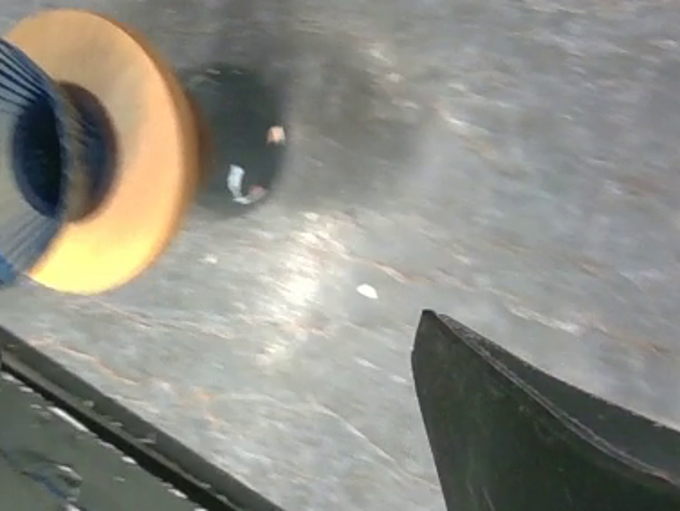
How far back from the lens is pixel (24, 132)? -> 32.3 centimeters.
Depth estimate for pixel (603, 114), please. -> I'd say 37.8 centimeters.
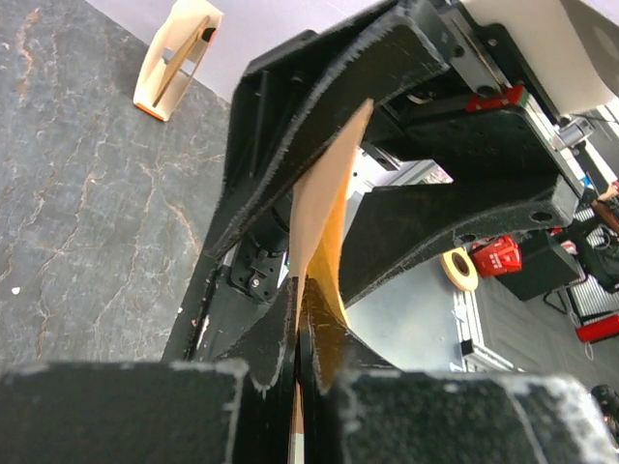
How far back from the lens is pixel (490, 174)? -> 17.5 centimeters.
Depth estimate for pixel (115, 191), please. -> I'd say 49.8 centimeters.
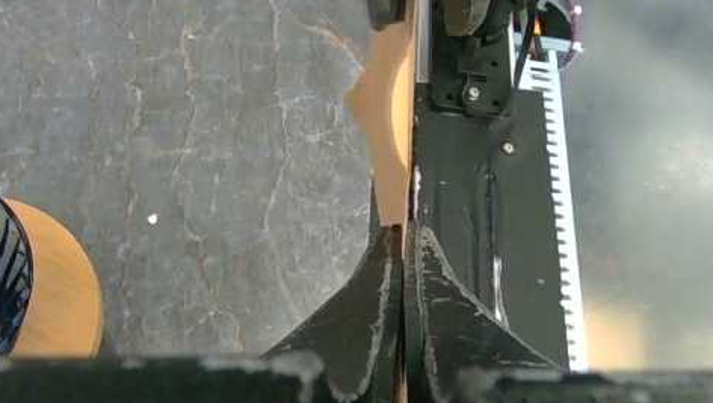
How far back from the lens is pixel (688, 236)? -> 51.0 centimeters.
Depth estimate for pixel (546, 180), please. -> I'd say 51.2 centimeters.
